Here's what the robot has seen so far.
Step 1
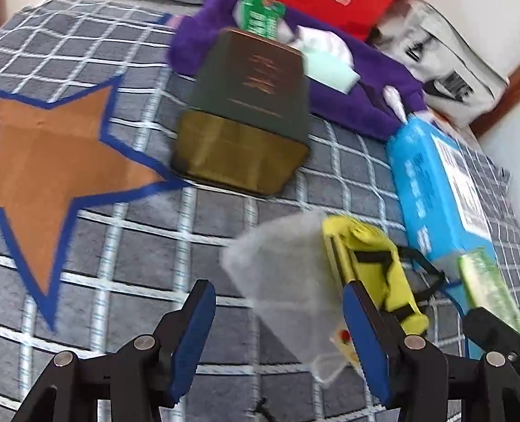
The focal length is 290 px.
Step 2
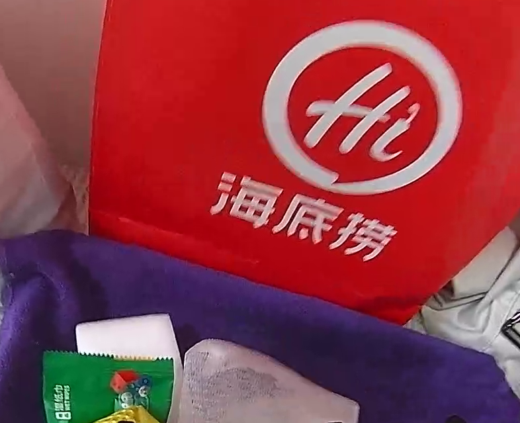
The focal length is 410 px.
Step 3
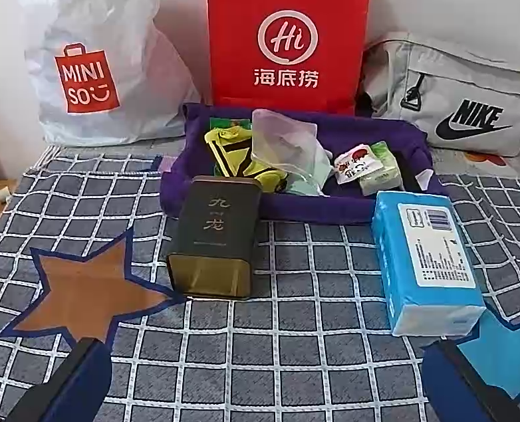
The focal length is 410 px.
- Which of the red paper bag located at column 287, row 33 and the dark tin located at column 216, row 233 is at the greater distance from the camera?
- The farther one is the red paper bag.
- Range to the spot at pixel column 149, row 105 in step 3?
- Roughly 55.2 centimetres.
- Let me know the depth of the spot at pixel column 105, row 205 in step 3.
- It's about 50.2 centimetres away.
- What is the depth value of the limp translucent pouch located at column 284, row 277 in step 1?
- 18.3 centimetres from the camera.
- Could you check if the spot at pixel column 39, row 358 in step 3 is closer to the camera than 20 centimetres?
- Nope.
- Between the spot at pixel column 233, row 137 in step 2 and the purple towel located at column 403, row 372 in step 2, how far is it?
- That's roughly 19.9 centimetres.
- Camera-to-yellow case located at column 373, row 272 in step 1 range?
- Looks like 19.5 centimetres.
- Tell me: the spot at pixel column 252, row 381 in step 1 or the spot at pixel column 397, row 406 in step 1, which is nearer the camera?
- The spot at pixel column 397, row 406 in step 1 is nearer the lens.
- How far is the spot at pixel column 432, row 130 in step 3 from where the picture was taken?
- The camera is 61.4 centimetres from the spot at pixel column 432, row 130 in step 3.
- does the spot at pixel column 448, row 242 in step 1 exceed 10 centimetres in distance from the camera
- Yep.
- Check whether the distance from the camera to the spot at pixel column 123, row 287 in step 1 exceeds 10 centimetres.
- Yep.
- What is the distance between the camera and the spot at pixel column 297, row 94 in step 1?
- Roughly 18.3 centimetres.
